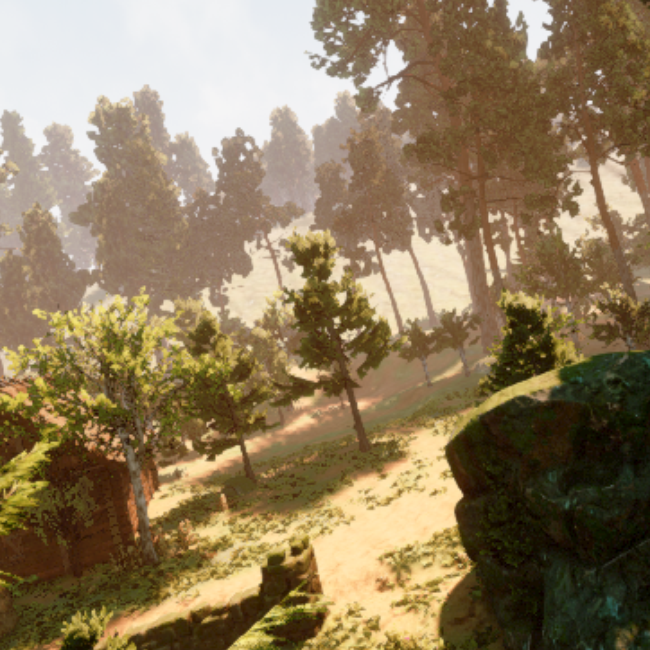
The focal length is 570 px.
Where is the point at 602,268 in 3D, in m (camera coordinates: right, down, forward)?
(24.08, -4.91, 46.57)

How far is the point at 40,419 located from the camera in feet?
84.1

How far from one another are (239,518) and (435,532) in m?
10.5

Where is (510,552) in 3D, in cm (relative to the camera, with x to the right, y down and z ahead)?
(368, 440, 1111)

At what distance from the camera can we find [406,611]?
45.6ft

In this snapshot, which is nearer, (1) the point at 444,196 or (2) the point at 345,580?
(2) the point at 345,580

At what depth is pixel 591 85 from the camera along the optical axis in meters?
37.5

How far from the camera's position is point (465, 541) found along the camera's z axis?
12549 mm

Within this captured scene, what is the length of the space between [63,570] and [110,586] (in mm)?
3949

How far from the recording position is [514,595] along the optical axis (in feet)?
33.9

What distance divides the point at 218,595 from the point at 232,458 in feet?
79.3

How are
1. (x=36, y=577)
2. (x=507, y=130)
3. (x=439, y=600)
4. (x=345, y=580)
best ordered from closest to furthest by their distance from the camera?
(x=439, y=600) → (x=345, y=580) → (x=36, y=577) → (x=507, y=130)

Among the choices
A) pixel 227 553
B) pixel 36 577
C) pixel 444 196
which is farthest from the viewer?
pixel 444 196

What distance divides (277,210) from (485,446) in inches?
2708

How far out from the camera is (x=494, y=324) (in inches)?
1920

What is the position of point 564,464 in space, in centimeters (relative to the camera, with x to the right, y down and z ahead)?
(436, 250, 1005)

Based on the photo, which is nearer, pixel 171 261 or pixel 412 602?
pixel 412 602

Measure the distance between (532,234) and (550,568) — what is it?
48.0m

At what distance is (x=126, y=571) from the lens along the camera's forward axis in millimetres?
23497

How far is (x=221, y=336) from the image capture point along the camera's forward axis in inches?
1225

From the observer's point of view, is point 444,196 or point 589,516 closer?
point 589,516

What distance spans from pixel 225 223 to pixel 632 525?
75281mm

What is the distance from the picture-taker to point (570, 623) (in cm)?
942
